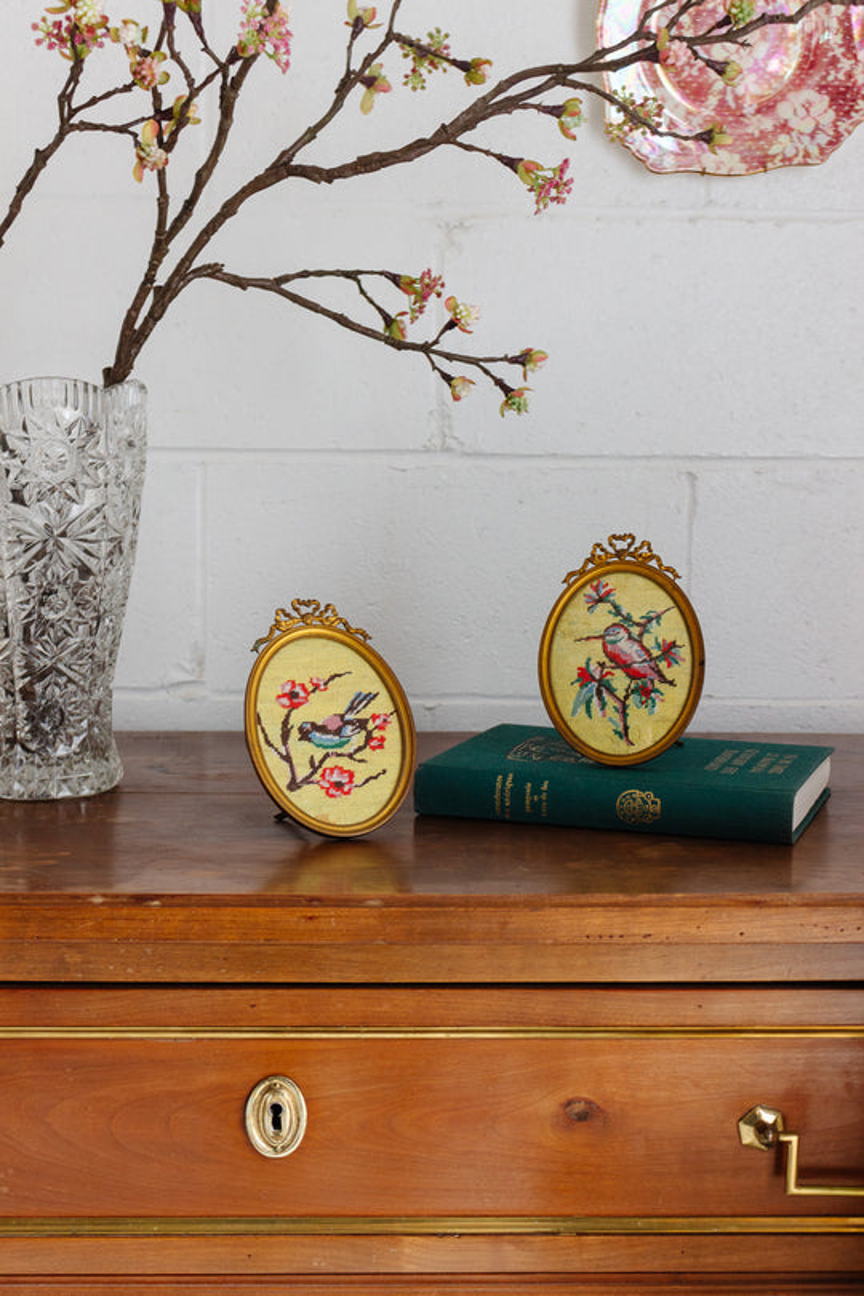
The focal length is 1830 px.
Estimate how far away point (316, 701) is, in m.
1.077
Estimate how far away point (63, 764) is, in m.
1.148
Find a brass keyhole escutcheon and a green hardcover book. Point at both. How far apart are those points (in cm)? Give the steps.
Brass keyhole escutcheon: at (276, 1116), depth: about 98.4 cm
Green hardcover book: at (632, 789), depth: about 107.4 cm
Offset across the image: about 26.3 cm
Depth offset = 107.4 - 98.4 = 9.0 cm
Total distance = sqrt(offset across the image^2 + depth offset^2) = sqrt(26.3^2 + 9.0^2) = 27.8 cm
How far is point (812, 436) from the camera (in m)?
1.374
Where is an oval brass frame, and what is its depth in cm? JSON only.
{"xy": [376, 668], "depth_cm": 108.4}
